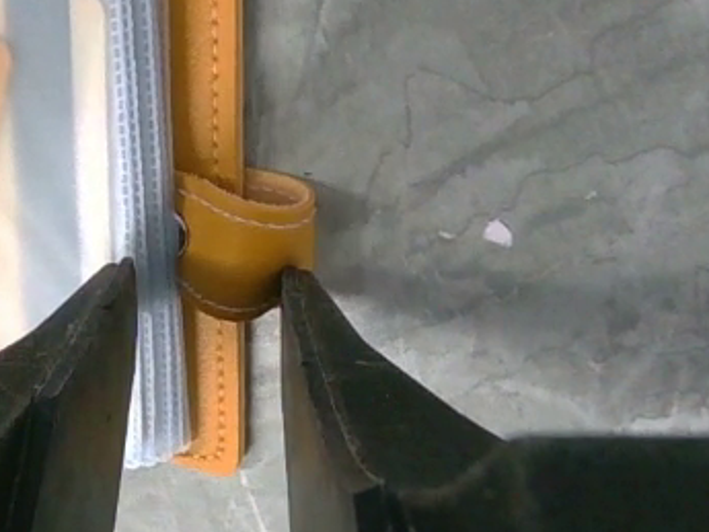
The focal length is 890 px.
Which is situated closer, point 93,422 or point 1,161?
point 93,422

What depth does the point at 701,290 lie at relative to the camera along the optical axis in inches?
5.64

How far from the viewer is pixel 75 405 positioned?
9.2 centimetres

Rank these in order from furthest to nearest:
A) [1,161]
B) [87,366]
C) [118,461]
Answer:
1. [1,161]
2. [118,461]
3. [87,366]

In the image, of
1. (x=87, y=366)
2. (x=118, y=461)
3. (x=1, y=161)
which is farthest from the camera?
(x=1, y=161)

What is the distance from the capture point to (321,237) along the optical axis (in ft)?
0.505

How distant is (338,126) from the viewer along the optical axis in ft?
0.477

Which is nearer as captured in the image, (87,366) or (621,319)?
(87,366)

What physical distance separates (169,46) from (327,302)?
0.160 feet

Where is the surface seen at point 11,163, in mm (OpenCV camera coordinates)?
(-58, -17, 144)

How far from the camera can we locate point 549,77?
0.442 ft

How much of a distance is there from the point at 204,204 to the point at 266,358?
0.038 meters

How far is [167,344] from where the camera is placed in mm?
156

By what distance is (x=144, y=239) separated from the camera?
145mm

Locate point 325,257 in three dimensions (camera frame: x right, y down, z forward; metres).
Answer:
(-0.005, -0.002, 0.156)

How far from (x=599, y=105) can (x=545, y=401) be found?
5.1 cm

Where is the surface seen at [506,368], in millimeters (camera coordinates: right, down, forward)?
(25, 17, 156)

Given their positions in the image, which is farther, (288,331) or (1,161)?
(1,161)

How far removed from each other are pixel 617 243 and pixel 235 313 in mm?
61

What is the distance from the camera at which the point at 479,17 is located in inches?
5.25

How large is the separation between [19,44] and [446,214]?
74 millimetres

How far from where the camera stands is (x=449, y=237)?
0.149 metres

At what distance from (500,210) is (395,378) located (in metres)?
0.054
